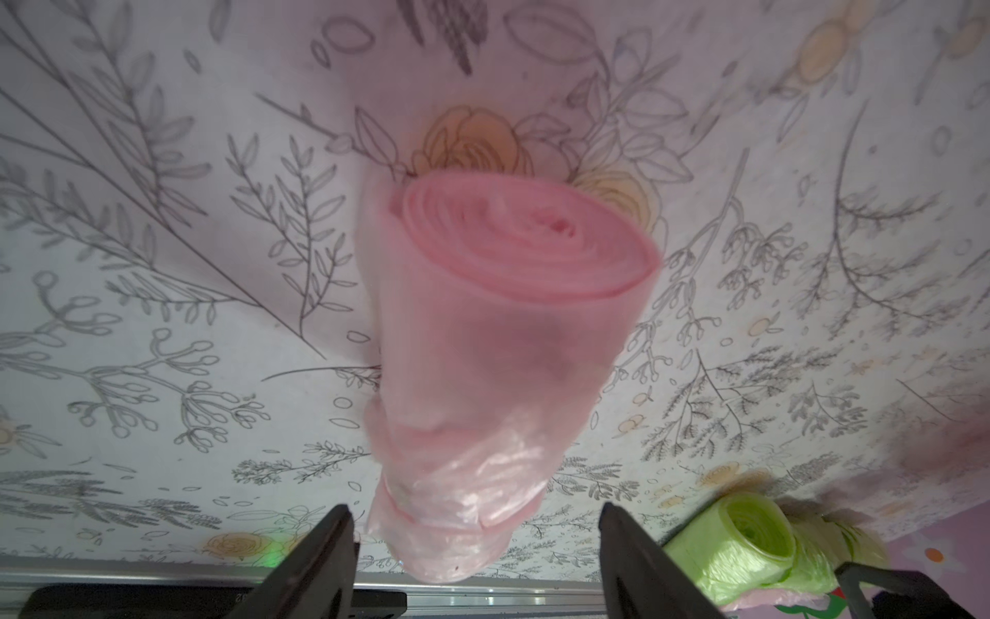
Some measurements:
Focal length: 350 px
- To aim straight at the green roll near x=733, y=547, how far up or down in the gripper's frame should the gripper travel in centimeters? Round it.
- 15 cm down
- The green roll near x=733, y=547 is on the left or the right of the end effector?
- right
